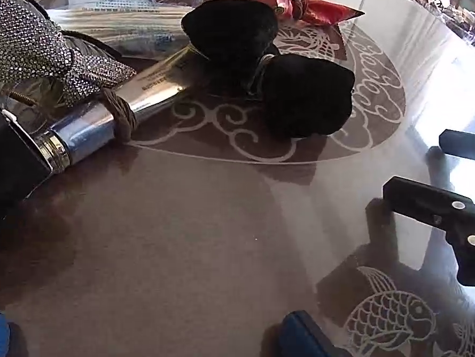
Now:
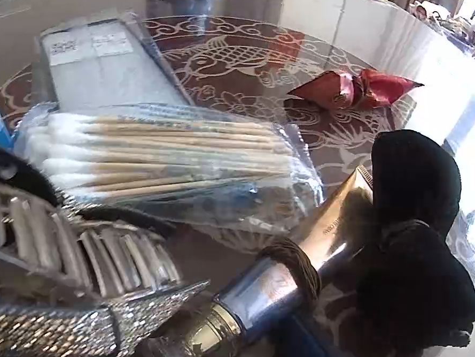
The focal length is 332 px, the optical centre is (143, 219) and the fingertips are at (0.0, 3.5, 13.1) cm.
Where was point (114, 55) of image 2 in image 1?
out of view
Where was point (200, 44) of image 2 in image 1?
out of view
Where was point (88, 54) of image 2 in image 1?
out of view
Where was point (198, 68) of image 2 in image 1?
out of view
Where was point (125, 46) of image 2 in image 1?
out of view
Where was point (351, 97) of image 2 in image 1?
[290, 11]
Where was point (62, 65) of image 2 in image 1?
out of view
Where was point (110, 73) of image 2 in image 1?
out of view
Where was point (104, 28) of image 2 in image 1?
out of view
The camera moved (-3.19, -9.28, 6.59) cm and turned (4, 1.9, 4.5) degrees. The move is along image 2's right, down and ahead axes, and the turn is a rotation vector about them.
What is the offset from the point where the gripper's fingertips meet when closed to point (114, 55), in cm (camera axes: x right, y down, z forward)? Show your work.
Match in image 1: out of view, so can't triangulate
Depth ~ 21.0 cm
Right of the camera ~ -2.0 cm
Down from the camera ~ -11.3 cm
From the fingertips = (right, down, depth) - fingertips = (-2.0, -11.3, 21.0) - (0.0, 3.5, 13.1) = (-2.0, -14.8, 7.9) cm
Is that point where the fingertips would close? no
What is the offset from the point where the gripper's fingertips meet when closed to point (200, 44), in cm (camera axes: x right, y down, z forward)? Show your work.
Match in image 1: out of view, so can't triangulate
Depth ~ 24.6 cm
Right of the camera ~ 4.7 cm
Down from the camera ~ -14.6 cm
From the fingertips = (right, down, depth) - fingertips = (4.7, -14.6, 24.6) - (0.0, 3.5, 13.1) = (4.7, -18.1, 11.5) cm
Is that point where the fingertips would close? no
